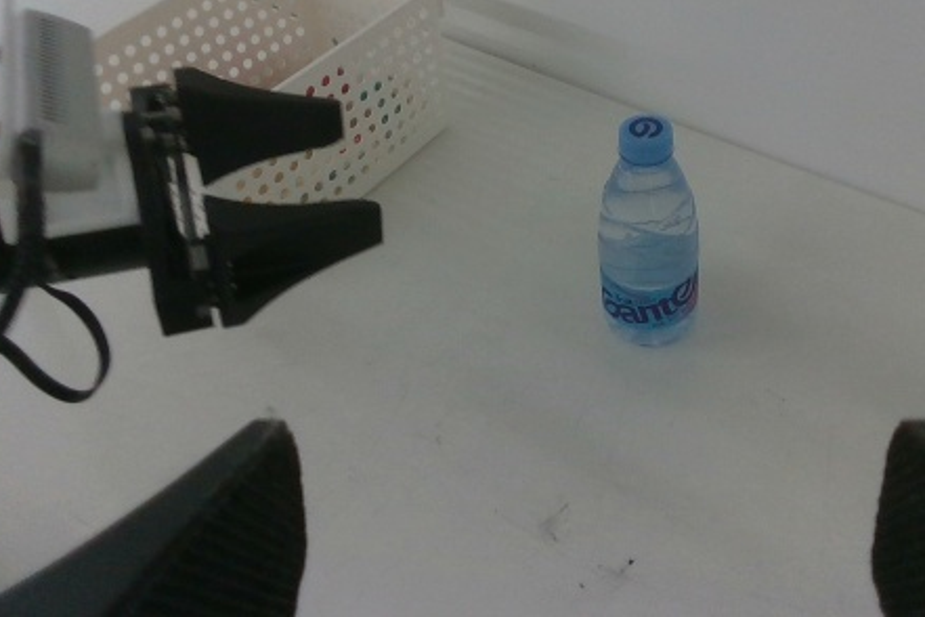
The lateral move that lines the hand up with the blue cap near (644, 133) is 2.0 in to the right.
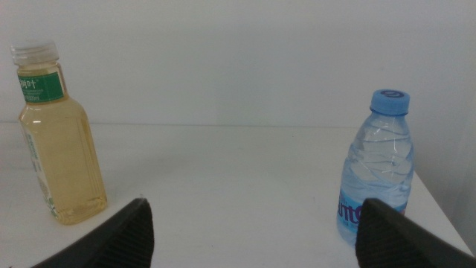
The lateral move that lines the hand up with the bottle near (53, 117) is 7.6 in to the left.
